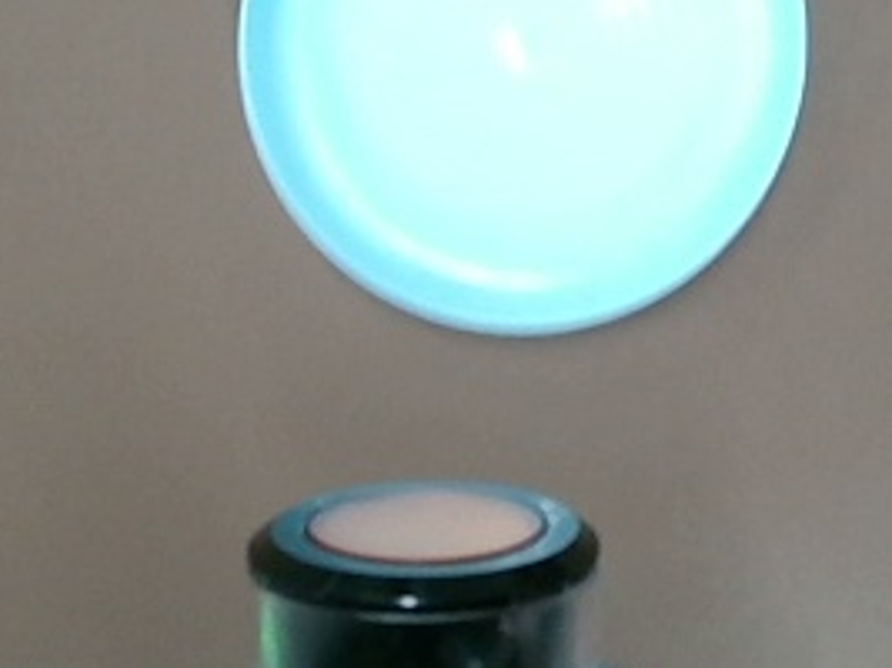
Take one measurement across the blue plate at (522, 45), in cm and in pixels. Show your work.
Real size: about 18.6 cm
Opposite edges: (238, 45), (806, 45)
Apparent size = 806 - 238 = 568 px
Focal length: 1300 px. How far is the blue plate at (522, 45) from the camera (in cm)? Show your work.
Depth = focal length * real size / apparent size = 1300 * 18.6 / 568 = 42.6 cm
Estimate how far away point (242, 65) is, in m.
0.426
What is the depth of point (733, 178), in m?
0.431
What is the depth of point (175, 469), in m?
0.463
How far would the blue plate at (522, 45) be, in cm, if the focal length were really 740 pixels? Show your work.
Depth = focal length * real size / apparent size = 740 * 18.6 / 568 = 24.2 cm
